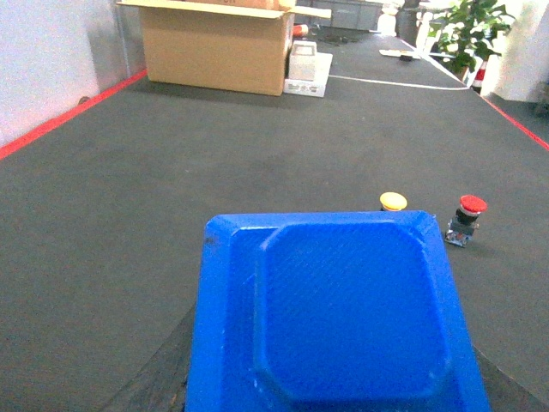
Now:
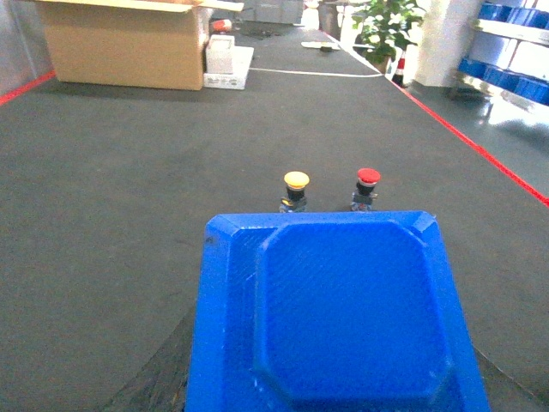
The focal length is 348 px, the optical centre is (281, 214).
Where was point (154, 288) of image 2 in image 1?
hidden
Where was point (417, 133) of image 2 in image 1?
[514, 155]
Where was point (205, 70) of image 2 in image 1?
[286, 76]
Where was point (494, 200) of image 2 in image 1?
out of view
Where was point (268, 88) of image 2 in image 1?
[348, 97]
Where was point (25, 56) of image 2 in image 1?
[123, 56]
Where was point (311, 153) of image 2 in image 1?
[398, 170]
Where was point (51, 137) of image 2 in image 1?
[143, 135]
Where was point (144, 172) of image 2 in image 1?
[229, 177]
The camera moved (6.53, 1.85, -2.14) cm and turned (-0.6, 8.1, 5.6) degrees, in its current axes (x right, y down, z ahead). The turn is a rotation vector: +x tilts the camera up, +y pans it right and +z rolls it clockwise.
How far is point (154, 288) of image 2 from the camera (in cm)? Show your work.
Match in image 1: hidden, so can't triangulate
Depth by eye ≈ 44.7 cm
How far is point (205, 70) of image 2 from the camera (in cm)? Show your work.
Match in image 1: (286, 76)
Lens distortion: small
Corrected for the turn = (286, 76) rotated by (0.6, -8.1, -5.6) degrees = (223, 73)
Disparity in x = 223 − 205 = 18 px
Pixels from centre = 223 − 281 = -58 px
Depth = (focal length × move right − pixels from centre × move ahead) ÷ disparity = (348 × 6.53 − (-58) × (-2.14)) ÷ 18 = (2272.44 − 124.12) ÷ 18 = 2148.32 ÷ 18 = 119.4 cm
